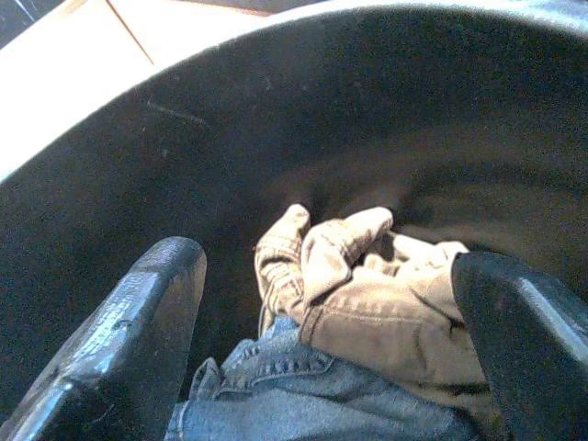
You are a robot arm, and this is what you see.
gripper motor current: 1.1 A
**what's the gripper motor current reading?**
The gripper motor current is 1.1 A.

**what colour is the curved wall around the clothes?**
black or very dark

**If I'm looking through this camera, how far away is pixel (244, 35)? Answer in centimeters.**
14.6 cm

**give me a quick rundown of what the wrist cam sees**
The camera is looking down into a dark, round-walled container with a tan garment and a blue denim one lying in it. Two dark gripper fingers come in from the left and right edges. Bright light washes out the area beyond the rim at the top left.

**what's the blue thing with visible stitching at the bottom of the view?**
It's a piece of denim clothing, probably jeans.

